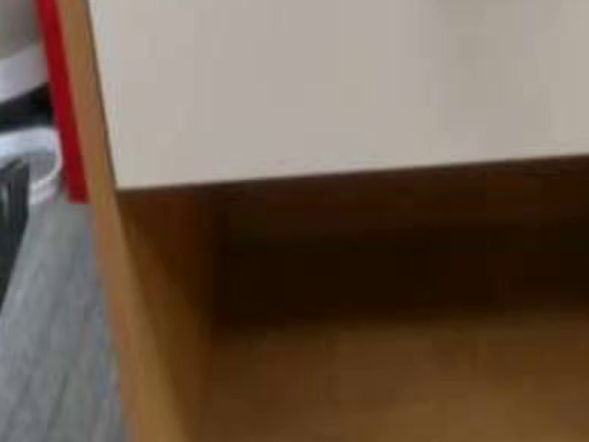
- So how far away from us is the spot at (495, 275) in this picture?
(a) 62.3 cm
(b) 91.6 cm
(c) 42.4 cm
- a
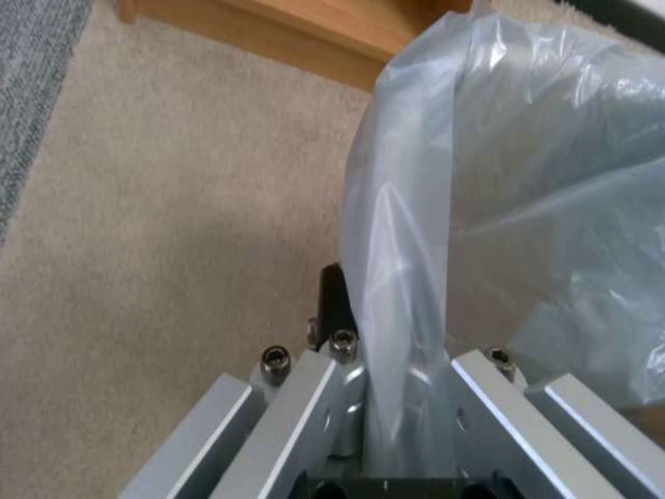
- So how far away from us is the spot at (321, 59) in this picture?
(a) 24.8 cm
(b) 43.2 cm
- b
